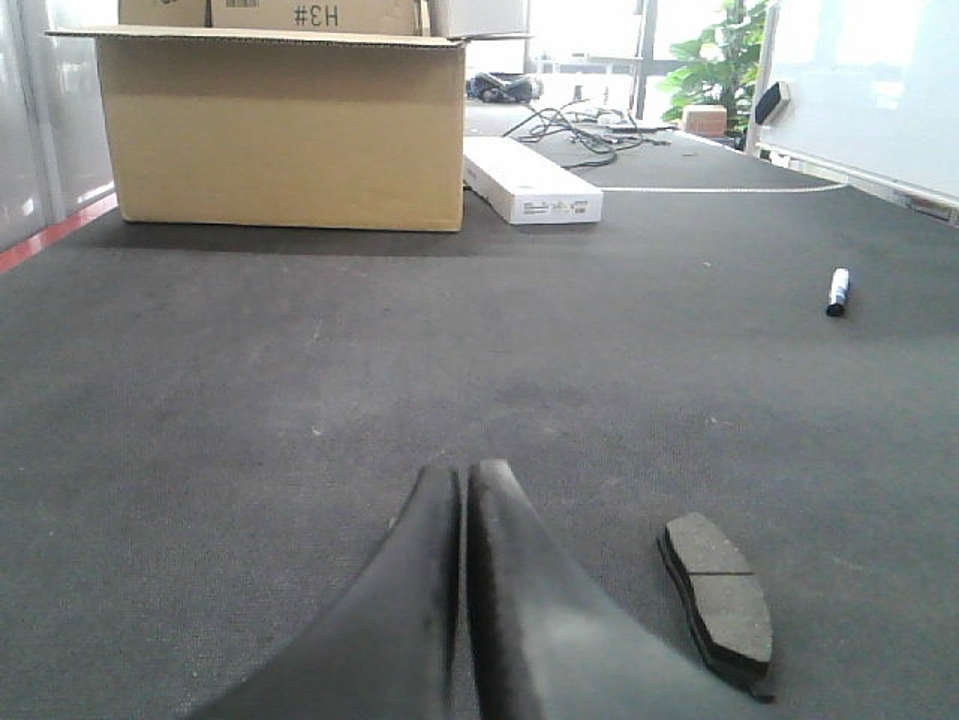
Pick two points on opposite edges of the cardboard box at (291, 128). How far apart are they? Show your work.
Physical span ~ 44.9 cm
Endpoints: (107, 122), (462, 134)
Span in pixels = sqrt((462 - 107)**2 + (134 - 122)**2) = 355 px
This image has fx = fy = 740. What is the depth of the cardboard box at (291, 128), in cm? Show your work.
Depth = focal length * physical span / span in pixels = 740 * 44.9 / 355 = 93.6 cm
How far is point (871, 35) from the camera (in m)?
1.41
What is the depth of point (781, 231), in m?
1.09
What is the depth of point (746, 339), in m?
0.69
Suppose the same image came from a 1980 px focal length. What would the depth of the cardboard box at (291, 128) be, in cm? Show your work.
Depth = focal length * physical span / span in pixels = 1980 * 44.9 / 355 = 250.4 cm
